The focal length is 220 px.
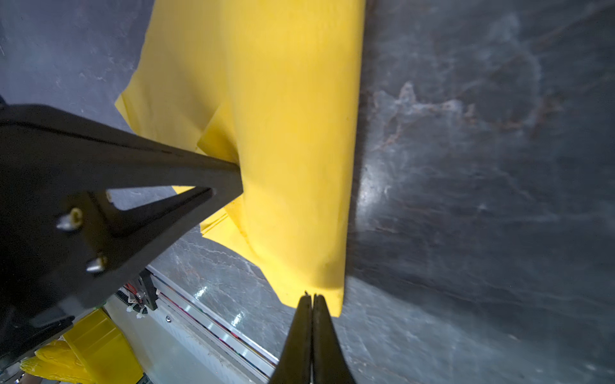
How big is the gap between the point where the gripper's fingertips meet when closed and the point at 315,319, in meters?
0.018

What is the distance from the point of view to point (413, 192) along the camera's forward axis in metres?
0.079

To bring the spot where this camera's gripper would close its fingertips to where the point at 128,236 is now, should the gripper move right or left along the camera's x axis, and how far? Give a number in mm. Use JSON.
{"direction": "left", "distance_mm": 85}

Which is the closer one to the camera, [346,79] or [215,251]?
[346,79]

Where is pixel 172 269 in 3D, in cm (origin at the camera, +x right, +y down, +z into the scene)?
(-15.1, 8.6, 23.4)

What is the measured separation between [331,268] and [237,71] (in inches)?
3.43

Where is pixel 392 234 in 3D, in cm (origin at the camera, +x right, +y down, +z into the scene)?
(3.3, 1.9, 8.9)

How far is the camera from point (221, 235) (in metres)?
0.147

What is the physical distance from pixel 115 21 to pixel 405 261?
0.674ft

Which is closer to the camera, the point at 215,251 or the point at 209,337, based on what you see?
the point at 215,251

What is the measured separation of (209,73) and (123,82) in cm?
9.7

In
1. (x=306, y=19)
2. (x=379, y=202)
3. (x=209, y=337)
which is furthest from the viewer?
(x=209, y=337)

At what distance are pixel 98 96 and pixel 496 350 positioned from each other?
11.63 inches

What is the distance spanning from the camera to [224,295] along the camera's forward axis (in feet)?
0.623

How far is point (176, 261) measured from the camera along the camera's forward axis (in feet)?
0.720

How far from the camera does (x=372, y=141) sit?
0.261ft

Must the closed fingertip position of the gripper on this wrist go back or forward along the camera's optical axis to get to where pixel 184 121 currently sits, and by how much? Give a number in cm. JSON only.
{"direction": "forward", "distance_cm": 3.3}

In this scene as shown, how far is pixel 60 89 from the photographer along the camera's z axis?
0.710ft

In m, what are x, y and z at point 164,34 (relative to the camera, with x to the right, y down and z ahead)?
(-0.076, -0.073, 0.112)

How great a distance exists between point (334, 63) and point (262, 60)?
0.025 metres

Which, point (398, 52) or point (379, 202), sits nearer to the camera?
point (398, 52)

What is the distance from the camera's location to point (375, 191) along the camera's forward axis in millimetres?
86

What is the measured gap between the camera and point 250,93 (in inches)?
3.16

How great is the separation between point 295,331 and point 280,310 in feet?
0.297

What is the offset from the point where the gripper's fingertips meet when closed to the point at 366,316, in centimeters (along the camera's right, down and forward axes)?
(3.0, 1.3, 1.8)

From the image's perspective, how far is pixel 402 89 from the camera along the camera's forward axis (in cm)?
6.9

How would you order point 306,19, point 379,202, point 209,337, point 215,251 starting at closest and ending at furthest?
point 306,19 < point 379,202 < point 215,251 < point 209,337
